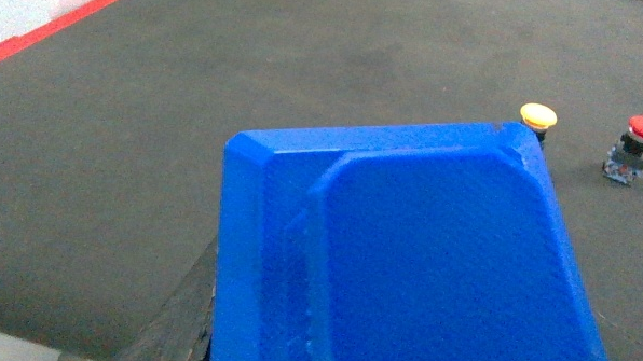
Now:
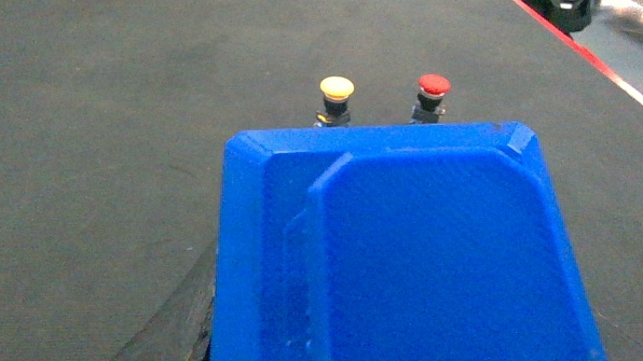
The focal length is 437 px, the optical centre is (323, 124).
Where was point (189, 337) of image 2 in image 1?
on the gripper
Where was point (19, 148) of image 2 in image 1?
[229, 127]
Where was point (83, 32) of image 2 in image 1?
[270, 27]
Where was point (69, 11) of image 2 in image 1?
[256, 6]
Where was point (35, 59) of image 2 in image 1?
[232, 47]
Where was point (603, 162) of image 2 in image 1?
out of view
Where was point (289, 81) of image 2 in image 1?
[467, 99]
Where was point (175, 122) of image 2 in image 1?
[361, 124]
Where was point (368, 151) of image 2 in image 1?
on the gripper
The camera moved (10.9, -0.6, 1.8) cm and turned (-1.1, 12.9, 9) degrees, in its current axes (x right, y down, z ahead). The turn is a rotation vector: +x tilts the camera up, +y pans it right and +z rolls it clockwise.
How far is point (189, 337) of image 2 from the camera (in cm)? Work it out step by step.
Same point in image 1: it moves with the camera, so can't triangulate
Depth by eye ~ 6.3 cm
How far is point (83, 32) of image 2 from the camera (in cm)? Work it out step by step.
Same point in image 1: (270, 27)
Lens distortion: small
With the camera's turn undone = (270, 27) rotated by (1.1, -12.9, -9) degrees = (149, 30)
Parallax in x = 149 - 83 = 66 px
Pixels from centre = 149 - 323 = -174 px
Depth = (focal length * move right - pixels from centre * move ahead) / parallax = (437 * 10.9 - (-174) * 1.8) / 66 = (4763.3 - (-313.2)) / 66 = 5076.5 / 66 = 76.9 cm
